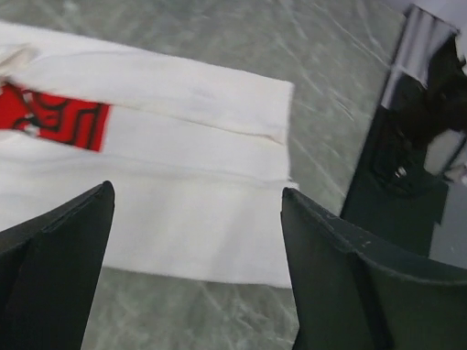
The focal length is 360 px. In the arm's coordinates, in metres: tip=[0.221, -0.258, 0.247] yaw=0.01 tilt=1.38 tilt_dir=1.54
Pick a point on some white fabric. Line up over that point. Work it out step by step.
White fabric: at (194, 158)
Where the gripper would land: (150, 280)
Offset right in the picture ≈ 0.037 m
Offset up in the picture ≈ 0.135 m
Picture right, in the arm's axes = (cos(yaw), sin(yaw)) = (cos(0.01), sin(0.01)) = (1.000, 0.010)
Picture up, in the arm's axes = (-sin(yaw), cos(yaw)) = (-0.010, 1.000)
Move = offset right × picture right + offset up × picture up = 0.037 × (1.000, 0.010) + 0.135 × (-0.010, 1.000) = (0.036, 0.135) m
Target = tip + move = (0.221, -0.258) + (0.036, 0.135) = (0.257, -0.123) m
Length of the move = √(0.036² + 0.135²) = 0.140 m
Already lined up (within 0.02 m)? 0.140 ≥ 0.02, so no
